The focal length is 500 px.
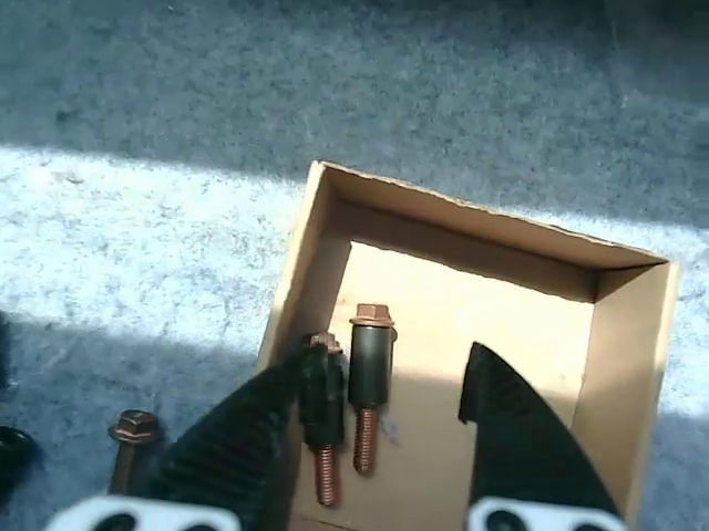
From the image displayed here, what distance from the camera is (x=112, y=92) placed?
23.8 cm

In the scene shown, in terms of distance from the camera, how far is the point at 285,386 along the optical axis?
10.9 cm

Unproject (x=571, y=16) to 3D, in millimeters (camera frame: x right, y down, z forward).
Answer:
(107, -131, 262)

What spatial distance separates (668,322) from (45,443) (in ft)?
0.881

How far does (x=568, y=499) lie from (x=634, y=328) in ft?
0.506

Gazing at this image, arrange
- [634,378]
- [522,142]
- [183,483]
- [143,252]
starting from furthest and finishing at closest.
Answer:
[522,142]
[143,252]
[634,378]
[183,483]

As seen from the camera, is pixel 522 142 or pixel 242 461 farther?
pixel 522 142

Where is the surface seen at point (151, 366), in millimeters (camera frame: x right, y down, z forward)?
(-98, 46, 228)

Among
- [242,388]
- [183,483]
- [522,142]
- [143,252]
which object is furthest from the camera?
[522,142]

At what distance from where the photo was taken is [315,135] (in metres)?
0.245

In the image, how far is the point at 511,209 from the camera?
250mm

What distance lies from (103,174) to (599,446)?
0.835 ft

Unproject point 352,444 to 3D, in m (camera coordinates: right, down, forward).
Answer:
(-0.007, 0.082, 0.230)

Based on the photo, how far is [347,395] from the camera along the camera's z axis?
0.231m

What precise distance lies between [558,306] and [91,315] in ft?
0.720

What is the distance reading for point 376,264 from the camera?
9.42 inches

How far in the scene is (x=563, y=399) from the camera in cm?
24.0

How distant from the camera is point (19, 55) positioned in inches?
9.30

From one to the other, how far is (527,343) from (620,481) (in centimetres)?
6.9

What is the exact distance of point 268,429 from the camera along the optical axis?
0.095 meters

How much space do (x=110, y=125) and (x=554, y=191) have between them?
0.715 feet

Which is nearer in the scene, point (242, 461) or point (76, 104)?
point (242, 461)
